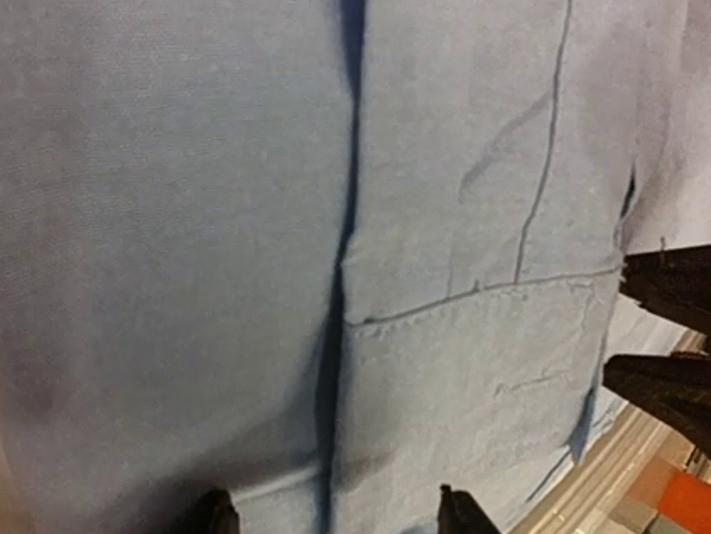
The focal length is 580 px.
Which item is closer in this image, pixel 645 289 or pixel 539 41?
pixel 539 41

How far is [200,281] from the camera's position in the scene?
0.072 meters

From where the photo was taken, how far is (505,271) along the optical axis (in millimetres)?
113

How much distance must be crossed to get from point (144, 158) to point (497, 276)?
7.4cm

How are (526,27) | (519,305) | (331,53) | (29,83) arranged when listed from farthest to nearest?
1. (519,305)
2. (526,27)
3. (331,53)
4. (29,83)

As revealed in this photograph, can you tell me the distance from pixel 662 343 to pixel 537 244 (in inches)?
8.56

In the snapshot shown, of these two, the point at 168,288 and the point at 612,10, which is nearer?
the point at 168,288

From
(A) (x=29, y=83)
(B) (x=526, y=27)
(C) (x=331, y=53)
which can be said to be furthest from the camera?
(B) (x=526, y=27)

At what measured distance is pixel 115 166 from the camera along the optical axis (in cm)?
5.9

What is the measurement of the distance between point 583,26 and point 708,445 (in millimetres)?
116

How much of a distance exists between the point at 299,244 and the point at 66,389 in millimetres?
37

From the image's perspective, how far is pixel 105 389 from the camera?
68 millimetres

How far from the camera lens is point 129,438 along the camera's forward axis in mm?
73

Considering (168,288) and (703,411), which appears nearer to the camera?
(168,288)

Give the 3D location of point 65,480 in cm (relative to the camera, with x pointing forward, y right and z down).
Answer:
(6.8, -3.9, 3.0)

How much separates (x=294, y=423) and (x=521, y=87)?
7.1 cm

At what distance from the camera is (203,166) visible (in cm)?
6.6

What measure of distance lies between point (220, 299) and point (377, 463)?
53mm

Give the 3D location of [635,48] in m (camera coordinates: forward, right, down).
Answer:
(0.124, 0.070, -0.053)

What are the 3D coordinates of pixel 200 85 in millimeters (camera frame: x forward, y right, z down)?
(62, -18, -21)

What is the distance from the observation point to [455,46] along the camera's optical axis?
8.4 centimetres

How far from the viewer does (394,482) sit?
0.116 meters

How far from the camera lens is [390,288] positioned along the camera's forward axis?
0.305ft
